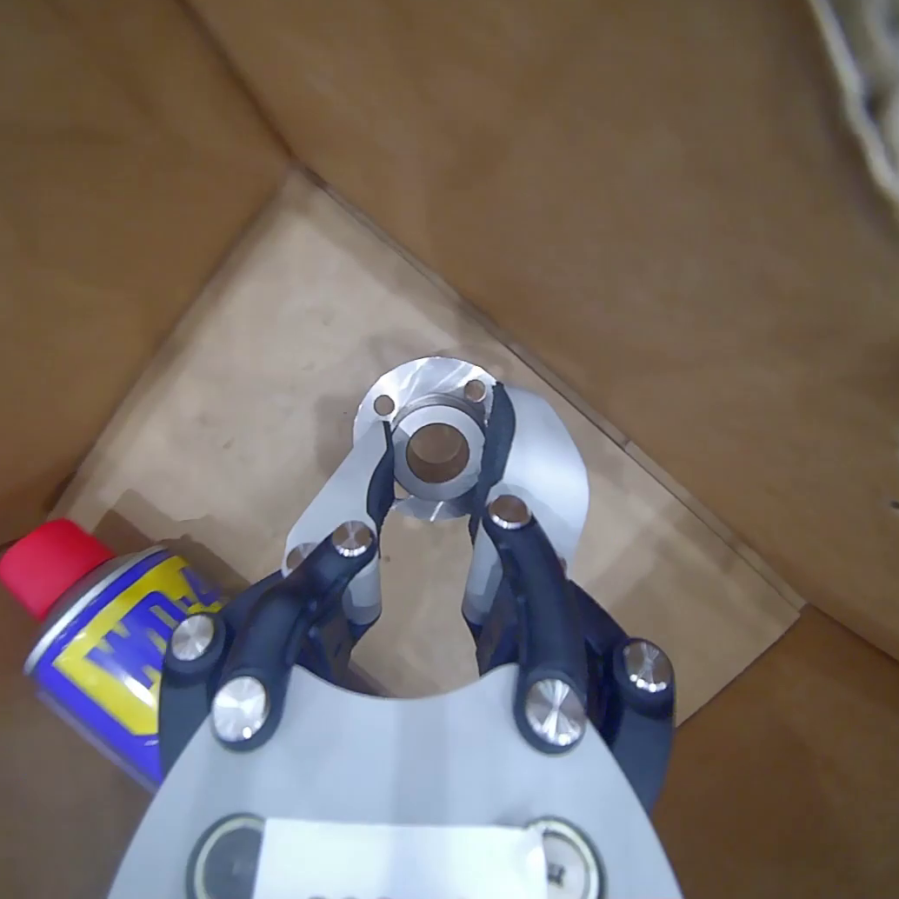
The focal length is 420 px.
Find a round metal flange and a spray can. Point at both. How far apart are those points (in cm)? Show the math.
Round metal flange: pixel (436, 402), depth ≈ 12.7 cm
Spray can: pixel (107, 613), depth ≈ 13.5 cm
Gap across the image ≈ 12.8 cm
Depth gap = 13.5 - 12.7 = 0.8 cm
Straight-line distance = sqrt(gap across the image^2 + depth gap^2) = sqrt(12.8^2 + 0.8^2) = 12.8 cm
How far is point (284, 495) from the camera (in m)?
0.18
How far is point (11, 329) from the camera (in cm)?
11.1
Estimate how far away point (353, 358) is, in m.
0.17
